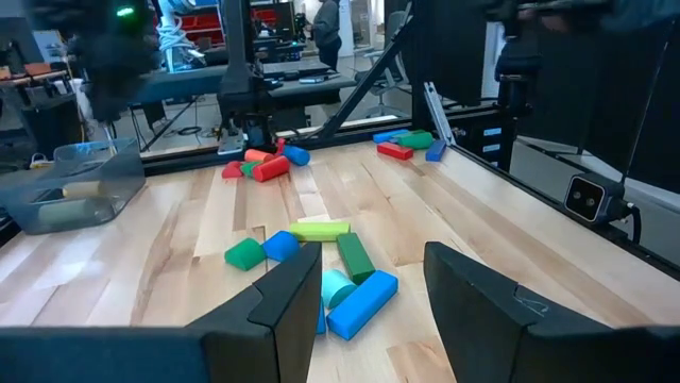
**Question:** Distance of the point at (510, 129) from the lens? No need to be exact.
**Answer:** about 0.83 metres

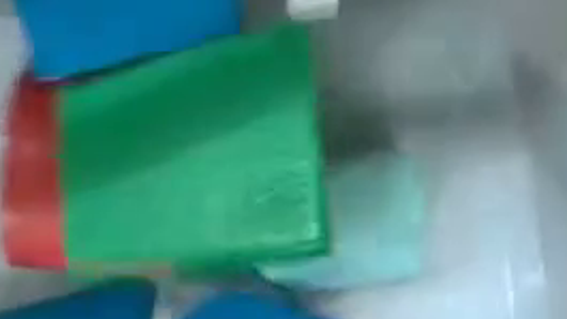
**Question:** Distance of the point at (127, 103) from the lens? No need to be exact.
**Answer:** about 0.10 metres

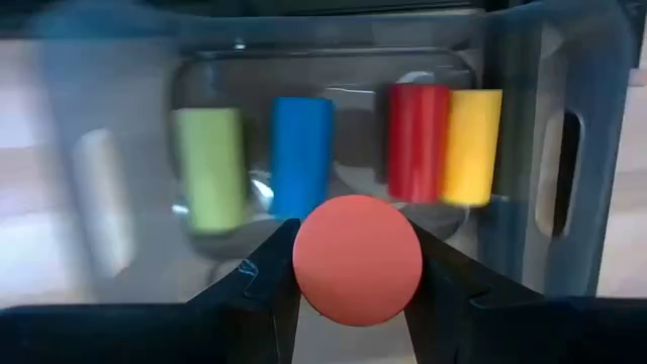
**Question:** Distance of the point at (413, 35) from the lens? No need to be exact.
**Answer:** about 0.18 metres

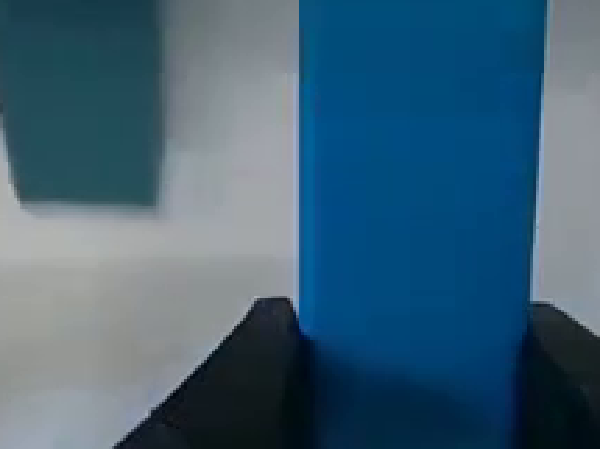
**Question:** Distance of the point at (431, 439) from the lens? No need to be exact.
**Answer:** about 0.09 metres

